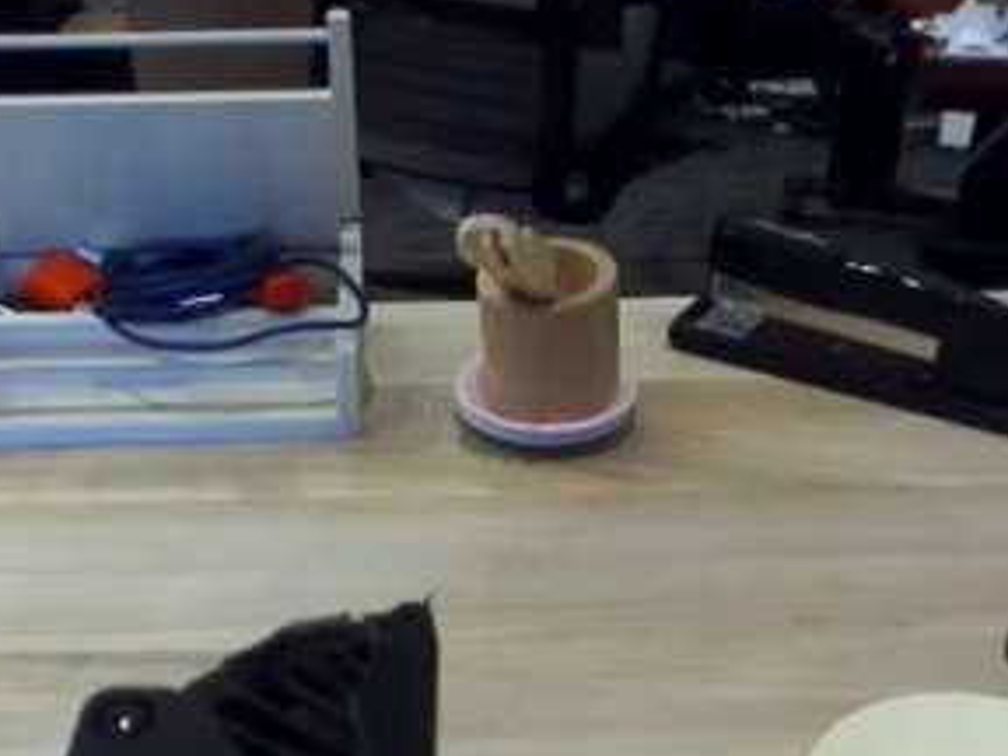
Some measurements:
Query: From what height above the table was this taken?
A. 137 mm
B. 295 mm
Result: B
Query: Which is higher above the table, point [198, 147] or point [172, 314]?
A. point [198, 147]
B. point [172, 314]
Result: A
